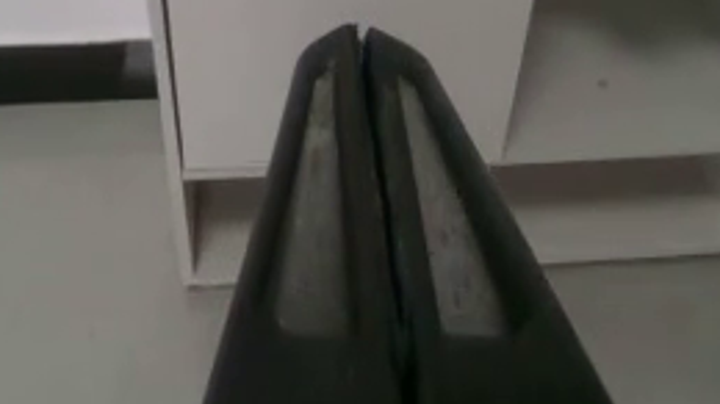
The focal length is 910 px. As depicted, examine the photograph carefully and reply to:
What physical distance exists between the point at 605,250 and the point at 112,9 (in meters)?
0.50

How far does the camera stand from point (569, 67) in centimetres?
77.4

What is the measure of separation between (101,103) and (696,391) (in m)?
0.59

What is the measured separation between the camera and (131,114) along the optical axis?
89.5 centimetres

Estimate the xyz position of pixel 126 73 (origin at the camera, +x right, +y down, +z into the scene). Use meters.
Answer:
(-0.234, -0.129, 0.885)

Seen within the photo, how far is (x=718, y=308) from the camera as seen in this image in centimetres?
78.7

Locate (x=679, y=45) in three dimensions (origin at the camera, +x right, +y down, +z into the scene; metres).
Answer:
(0.274, -0.137, 0.798)

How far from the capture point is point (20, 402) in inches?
27.04

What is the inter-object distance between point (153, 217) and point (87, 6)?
213mm

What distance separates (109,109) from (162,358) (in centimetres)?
29.3

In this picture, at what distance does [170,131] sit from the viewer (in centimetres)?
60.8

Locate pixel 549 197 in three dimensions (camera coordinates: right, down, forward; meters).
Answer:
(0.165, -0.006, 0.823)

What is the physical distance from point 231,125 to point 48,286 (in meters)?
0.25

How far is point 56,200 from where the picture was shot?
81.8 cm

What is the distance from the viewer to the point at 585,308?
30.34 inches

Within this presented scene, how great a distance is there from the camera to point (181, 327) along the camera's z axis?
736mm

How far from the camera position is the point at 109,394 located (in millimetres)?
695
